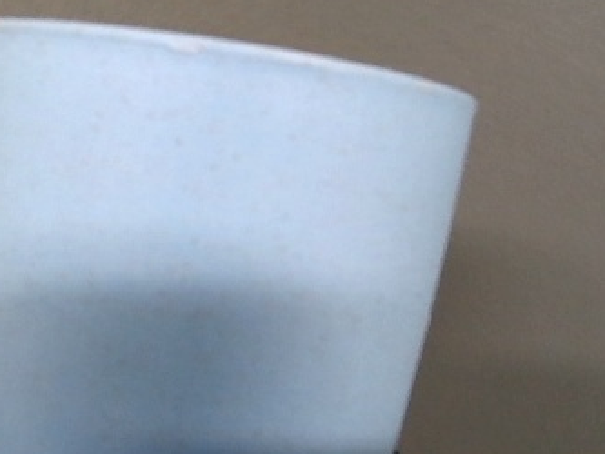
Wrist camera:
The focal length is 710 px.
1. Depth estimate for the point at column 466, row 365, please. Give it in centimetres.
That's 27.7 cm.
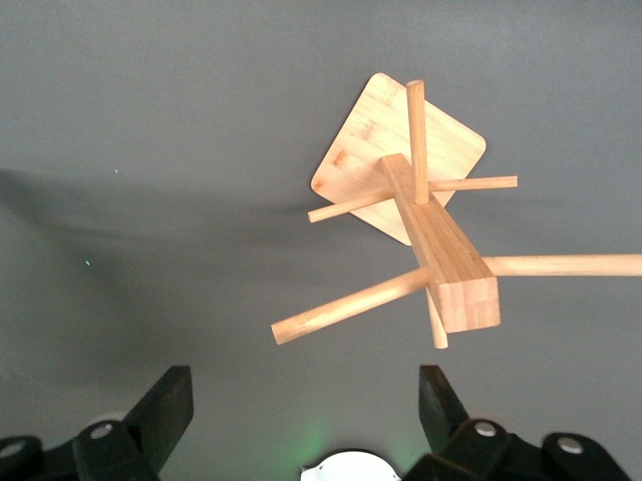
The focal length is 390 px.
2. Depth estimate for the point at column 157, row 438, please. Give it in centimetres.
That's 12.1 cm.
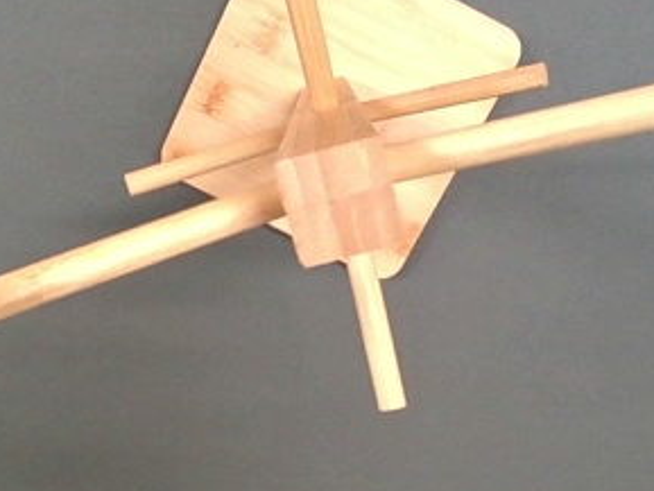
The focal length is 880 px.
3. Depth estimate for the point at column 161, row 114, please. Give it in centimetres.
That's 53.3 cm.
